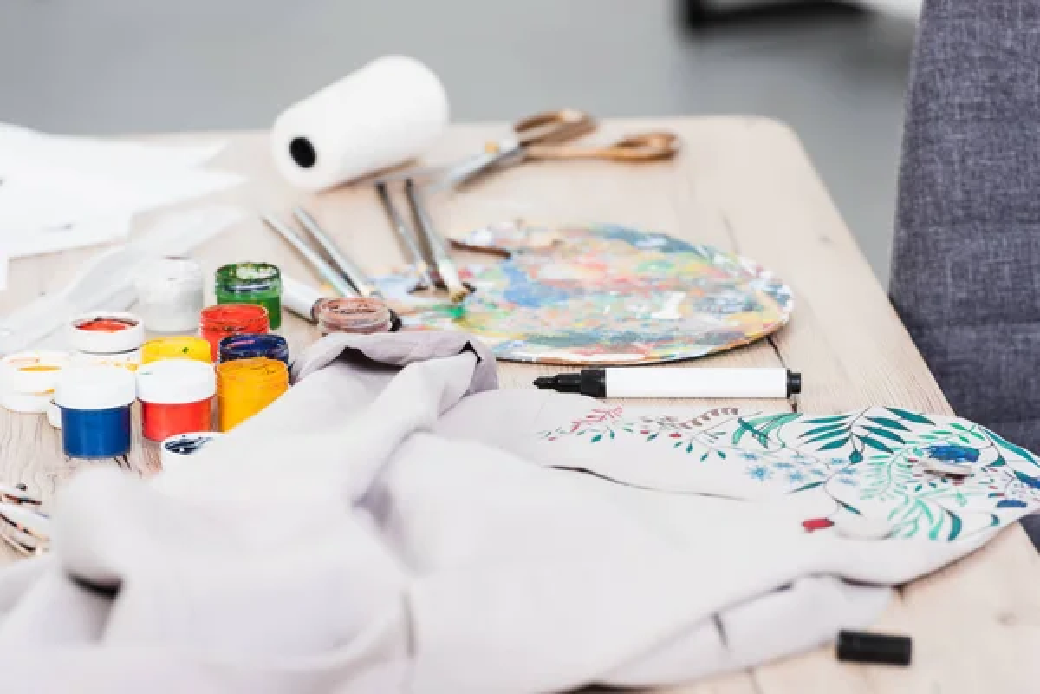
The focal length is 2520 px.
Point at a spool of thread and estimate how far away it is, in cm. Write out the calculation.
Position in the image: (361, 124)
Opposite edges: (274, 162), (442, 85)
Apparent size = √((442 - 274)² + (162 - 85)²) = 185 px
True size ≈ 12.4 cm
Distance = focal length × true size / apparent size = 2520 × 12.4 / 185 = 168.9 cm
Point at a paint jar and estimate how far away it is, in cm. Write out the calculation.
Position in the image: (96, 410)
Opposite edges: (94, 457), (96, 366)
Apparent size = √((96 - 94)² + (457 - 366)²) = 91 px
True size ≈ 4.5 cm
Distance = focal length × true size / apparent size = 2520 × 4.5 / 91 = 124.6 cm
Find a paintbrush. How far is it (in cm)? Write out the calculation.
Position in the image: (435, 243)
Opposite edges: (406, 181), (460, 301)
Apparent size = √((460 - 406)² + (301 - 181)²) = 132 px
True size ≈ 7.9 cm
Distance = focal length × true size / apparent size = 2520 × 7.9 / 132 = 150.8 cm
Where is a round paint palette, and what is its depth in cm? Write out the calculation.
Position in the image: (604, 297)
Opposite edges: (389, 283), (791, 301)
Apparent size = √((791 - 389)² + (301 - 283)²) = 402 px
True size ≈ 23.5 cm
Distance = focal length × true size / apparent size = 2520 × 23.5 / 402 = 147.3 cm
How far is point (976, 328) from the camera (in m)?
1.620
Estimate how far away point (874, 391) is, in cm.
134.3
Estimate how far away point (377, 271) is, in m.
1.525
